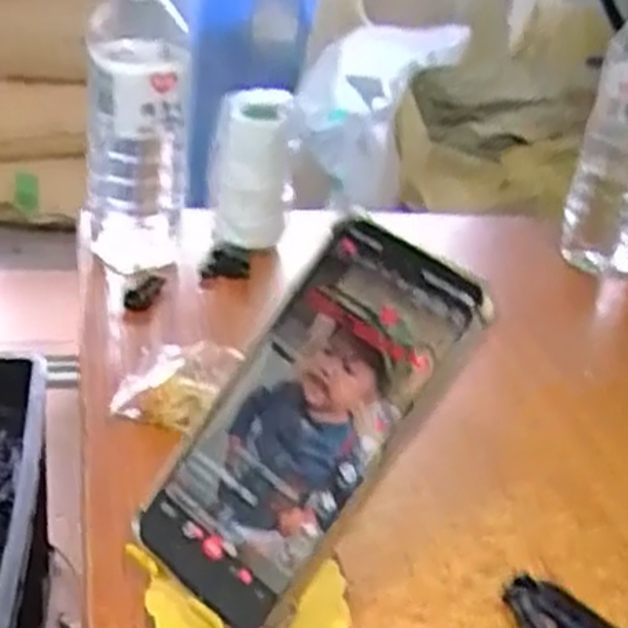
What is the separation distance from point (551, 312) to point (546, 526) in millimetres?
344

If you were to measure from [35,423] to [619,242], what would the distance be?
24.32 inches

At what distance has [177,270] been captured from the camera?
0.72 metres

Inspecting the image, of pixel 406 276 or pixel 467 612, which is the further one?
pixel 467 612

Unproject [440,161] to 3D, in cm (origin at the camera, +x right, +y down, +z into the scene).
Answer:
(13.8, -16.6, 109.0)

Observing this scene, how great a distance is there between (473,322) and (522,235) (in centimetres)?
52.9

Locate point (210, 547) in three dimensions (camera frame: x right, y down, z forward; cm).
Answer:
(-4.2, 9.5, 38.8)

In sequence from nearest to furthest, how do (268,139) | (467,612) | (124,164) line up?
(467,612), (124,164), (268,139)

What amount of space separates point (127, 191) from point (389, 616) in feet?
1.23

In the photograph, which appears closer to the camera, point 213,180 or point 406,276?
point 406,276

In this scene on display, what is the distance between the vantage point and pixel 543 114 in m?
1.20

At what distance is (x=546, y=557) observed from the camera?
0.49m

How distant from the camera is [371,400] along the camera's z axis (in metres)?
0.38

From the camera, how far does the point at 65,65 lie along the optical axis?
206.4cm

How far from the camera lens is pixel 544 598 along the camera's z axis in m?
0.44

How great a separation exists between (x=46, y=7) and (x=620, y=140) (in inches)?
67.44

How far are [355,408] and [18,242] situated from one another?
1.84 m

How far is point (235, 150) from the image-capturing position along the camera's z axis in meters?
0.75

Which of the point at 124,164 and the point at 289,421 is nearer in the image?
the point at 289,421

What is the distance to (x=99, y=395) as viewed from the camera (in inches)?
21.70

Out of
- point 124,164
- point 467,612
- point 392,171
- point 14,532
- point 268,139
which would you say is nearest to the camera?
point 467,612

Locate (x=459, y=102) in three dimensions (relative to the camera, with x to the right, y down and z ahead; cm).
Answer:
(16.8, -24.5, 116.3)

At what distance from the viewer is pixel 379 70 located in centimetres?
133.0
